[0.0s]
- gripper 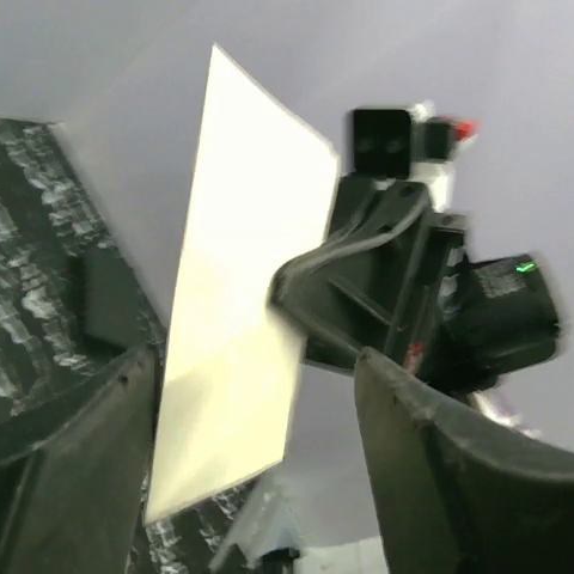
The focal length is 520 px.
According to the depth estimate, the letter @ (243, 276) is 169 millimeters from the camera.
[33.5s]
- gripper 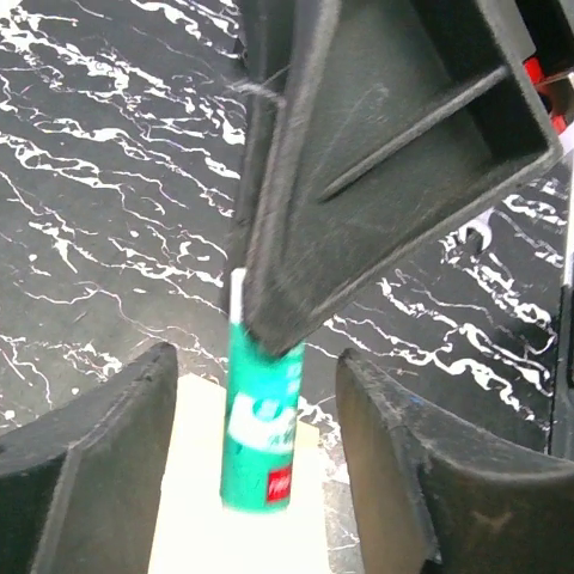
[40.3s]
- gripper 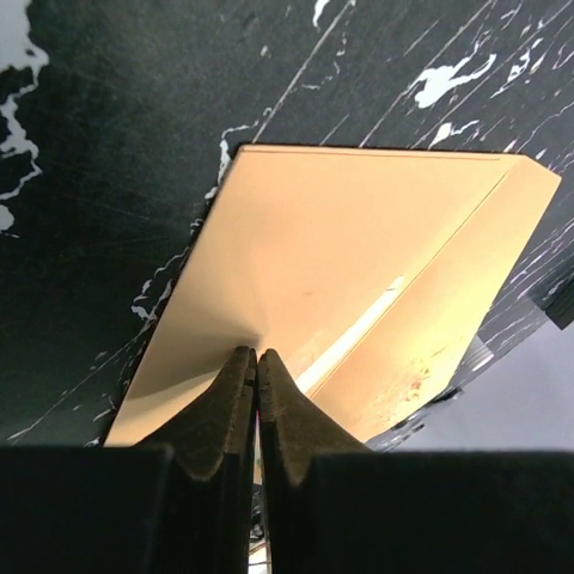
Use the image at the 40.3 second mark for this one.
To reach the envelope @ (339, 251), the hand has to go right.
